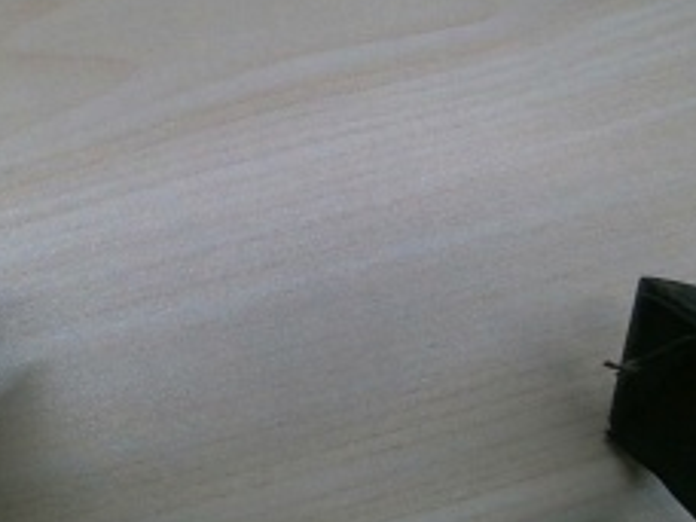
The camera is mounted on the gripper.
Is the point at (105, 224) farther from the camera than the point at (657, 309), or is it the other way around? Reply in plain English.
Comparing how far the point at (105, 224) and the point at (657, 309) are from the camera, the farther is the point at (105, 224).
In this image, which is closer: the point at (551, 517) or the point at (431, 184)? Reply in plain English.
From the camera's viewpoint, the closer of the point at (551, 517) and the point at (431, 184) is the point at (551, 517).
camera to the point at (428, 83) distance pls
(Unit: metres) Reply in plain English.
The distance from the camera to the point at (428, 83) is 0.132 m.
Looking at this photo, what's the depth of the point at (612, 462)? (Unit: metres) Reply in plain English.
The depth of the point at (612, 462) is 0.104 m.
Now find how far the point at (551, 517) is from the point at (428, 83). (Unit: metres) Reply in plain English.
The distance separating the point at (428, 83) and the point at (551, 517) is roughly 0.079 m.
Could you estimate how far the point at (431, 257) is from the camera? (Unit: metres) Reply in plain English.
In camera coordinates, the point at (431, 257) has a depth of 0.115 m.
